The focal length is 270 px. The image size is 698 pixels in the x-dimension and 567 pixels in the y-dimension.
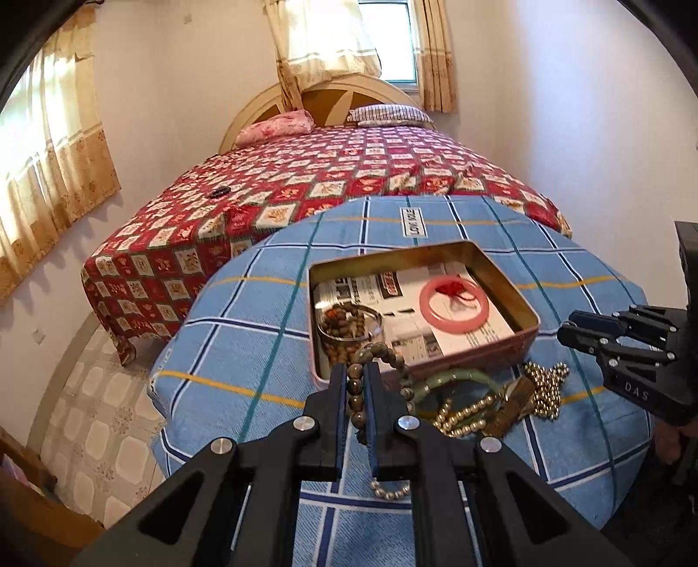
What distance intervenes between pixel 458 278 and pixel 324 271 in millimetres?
159

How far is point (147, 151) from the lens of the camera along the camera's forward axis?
1.595 metres

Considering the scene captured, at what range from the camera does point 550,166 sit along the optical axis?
4.336ft

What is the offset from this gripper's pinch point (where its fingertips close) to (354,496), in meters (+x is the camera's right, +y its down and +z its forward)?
(0.002, 0.102, 0.019)

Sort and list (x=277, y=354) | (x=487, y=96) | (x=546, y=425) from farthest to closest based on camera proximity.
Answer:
(x=487, y=96) → (x=277, y=354) → (x=546, y=425)

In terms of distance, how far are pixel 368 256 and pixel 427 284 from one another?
0.075 meters

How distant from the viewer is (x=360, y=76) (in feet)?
5.516

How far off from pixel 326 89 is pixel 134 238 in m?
2.020

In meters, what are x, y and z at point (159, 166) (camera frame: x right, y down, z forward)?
(-1.807, -1.255, 1.810)

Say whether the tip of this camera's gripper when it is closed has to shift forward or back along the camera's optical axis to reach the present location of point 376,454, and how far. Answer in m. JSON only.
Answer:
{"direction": "back", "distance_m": 0.067}

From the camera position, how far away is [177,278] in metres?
0.650

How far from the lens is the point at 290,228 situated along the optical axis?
1.449 ft

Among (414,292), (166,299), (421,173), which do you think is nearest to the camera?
(414,292)

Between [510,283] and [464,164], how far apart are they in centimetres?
70.7

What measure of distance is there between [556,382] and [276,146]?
1755 millimetres

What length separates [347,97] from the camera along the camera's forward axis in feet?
5.983

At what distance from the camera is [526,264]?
322 millimetres

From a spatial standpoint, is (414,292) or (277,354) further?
(414,292)

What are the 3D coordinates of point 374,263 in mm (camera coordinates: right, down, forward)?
(27, -42, 309)

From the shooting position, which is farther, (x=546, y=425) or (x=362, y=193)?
(x=362, y=193)

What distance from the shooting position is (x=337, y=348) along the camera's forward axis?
23.5 cm

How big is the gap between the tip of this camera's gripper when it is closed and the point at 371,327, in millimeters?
131

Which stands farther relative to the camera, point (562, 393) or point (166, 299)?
point (166, 299)

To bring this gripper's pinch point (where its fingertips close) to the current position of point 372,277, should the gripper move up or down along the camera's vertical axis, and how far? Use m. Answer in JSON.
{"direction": "up", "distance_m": 0.062}

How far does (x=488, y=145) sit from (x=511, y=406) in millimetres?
2656

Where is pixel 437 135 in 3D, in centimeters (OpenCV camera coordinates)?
(52.0, -100.0, 135.3)

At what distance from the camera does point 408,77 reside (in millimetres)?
1753
